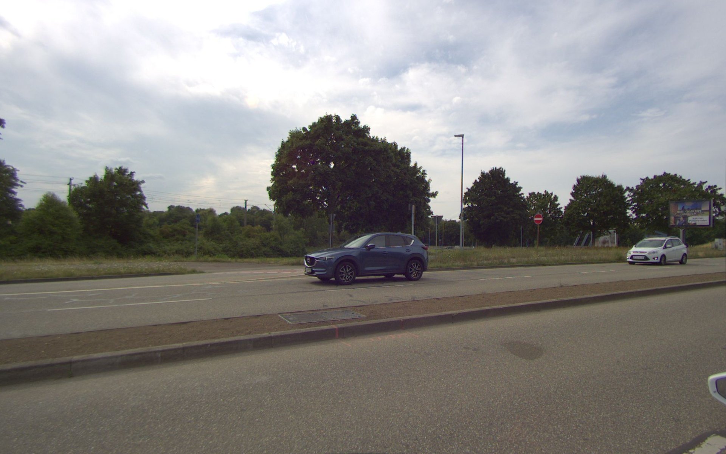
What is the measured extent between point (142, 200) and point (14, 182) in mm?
13462

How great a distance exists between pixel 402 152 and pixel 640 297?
107 ft

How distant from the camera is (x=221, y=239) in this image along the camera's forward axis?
2528 inches

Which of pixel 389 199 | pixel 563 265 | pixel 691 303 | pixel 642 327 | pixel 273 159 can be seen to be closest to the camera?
pixel 642 327

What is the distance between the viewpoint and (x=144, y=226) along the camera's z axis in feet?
175

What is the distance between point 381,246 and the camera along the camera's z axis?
12.6 metres

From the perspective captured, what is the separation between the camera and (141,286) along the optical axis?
11.4 meters

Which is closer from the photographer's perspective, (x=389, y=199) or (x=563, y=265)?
(x=563, y=265)

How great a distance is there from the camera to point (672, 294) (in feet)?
30.7

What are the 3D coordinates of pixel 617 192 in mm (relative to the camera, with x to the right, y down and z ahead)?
(45225, -6470, 66831)

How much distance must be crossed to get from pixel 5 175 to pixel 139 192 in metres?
13.5

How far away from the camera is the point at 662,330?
5.92 metres

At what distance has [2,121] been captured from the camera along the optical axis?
13.7m

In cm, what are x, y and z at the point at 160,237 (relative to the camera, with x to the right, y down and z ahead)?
(-3161, 106, 5723)

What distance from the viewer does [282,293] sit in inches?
386

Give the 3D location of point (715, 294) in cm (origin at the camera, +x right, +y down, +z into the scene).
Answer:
(876, 156, 932)

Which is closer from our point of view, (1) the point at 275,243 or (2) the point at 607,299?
(2) the point at 607,299

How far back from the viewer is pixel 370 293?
959cm

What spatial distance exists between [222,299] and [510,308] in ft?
20.7

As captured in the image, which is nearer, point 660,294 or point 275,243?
point 660,294

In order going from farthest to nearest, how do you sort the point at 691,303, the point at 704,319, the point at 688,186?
the point at 688,186 > the point at 691,303 > the point at 704,319

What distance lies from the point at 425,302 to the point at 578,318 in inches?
105

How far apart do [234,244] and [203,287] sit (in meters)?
55.9
